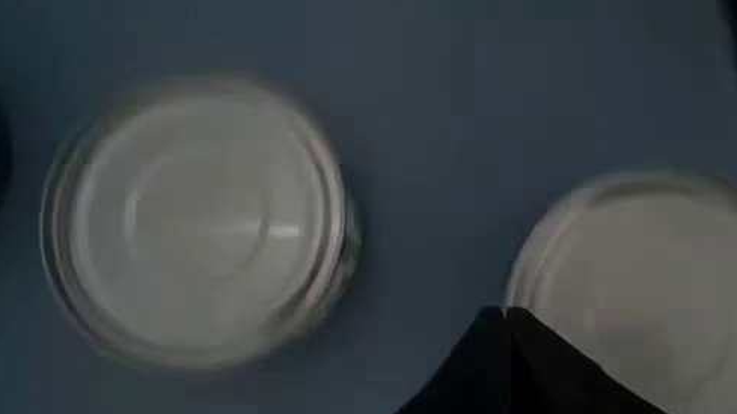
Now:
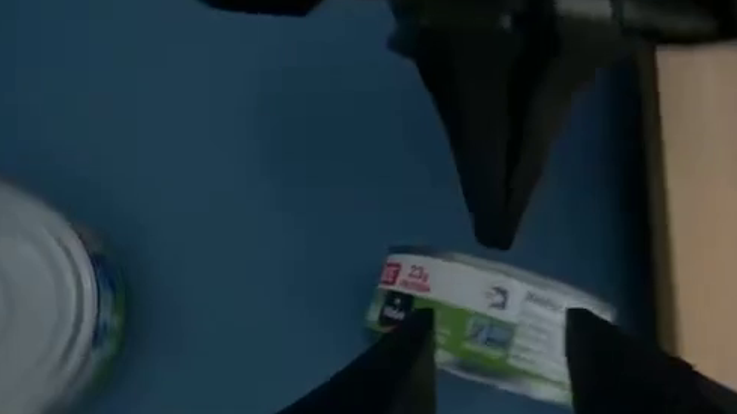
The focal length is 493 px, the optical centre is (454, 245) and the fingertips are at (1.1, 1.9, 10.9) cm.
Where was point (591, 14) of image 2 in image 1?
out of view
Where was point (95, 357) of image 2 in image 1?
[342, 272]
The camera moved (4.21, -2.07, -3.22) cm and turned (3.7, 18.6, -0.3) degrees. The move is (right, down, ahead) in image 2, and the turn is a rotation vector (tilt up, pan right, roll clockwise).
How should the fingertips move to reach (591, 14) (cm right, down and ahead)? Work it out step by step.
Match in image 1: out of view, so can't triangulate
Estimated depth ≈ 14.3 cm
Right of the camera = (x - centre x) × depth / focal length = (591 - 454) × 14.3 / 493 = 4.0 cm
Down from the camera = (y - centre y) × depth / focal length = (14 - 245) × 14.3 / 493 = -6.7 cm
Offset = (right, down, depth) - fingertips = (4.0, -6.7, 14.3) - (1.1, 1.9, 10.9) = (2.9, -8.6, 3.4) cm
Between the fingers? no
